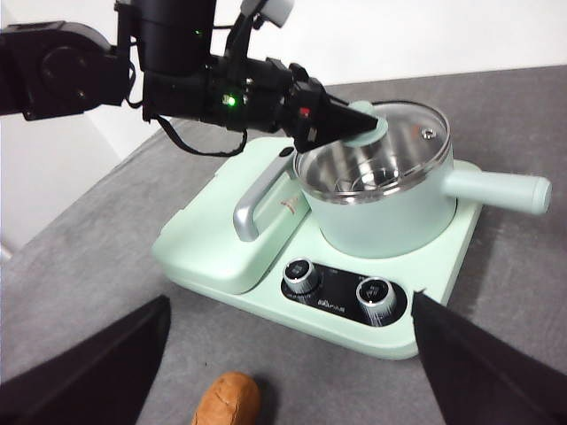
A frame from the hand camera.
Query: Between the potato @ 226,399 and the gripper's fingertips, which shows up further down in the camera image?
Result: the potato @ 226,399
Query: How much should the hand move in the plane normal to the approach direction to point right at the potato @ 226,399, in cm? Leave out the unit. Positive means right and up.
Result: (-5.9, -21.9)
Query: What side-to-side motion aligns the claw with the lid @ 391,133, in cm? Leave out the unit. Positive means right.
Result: 9.8
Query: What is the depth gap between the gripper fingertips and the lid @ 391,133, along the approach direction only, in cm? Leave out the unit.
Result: 29.0
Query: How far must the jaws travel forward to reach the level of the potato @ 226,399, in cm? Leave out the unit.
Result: 17.3
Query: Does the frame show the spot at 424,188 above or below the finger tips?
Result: above
